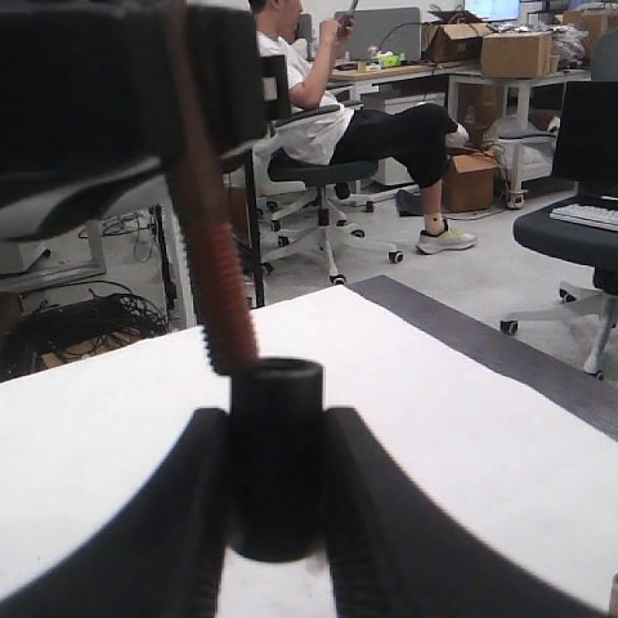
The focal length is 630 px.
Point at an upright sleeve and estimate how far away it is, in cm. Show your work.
Position in the image: (274, 444)
Edge pixels: (275, 357), (275, 561)
Span in pixels = 561 − 357 = 204 px
True span ≈ 3.4 cm
Distance = focal length × true span / span in pixels = 630 × 3.4 / 204 = 10.5 cm
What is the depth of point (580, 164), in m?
2.061
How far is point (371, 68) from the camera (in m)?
3.526
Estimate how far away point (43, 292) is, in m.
2.844
